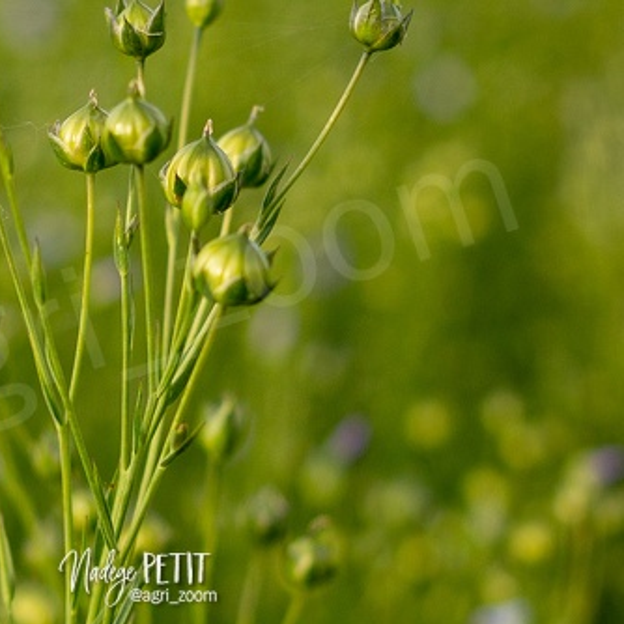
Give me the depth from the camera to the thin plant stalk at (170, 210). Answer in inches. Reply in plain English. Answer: Roughly 8 in.
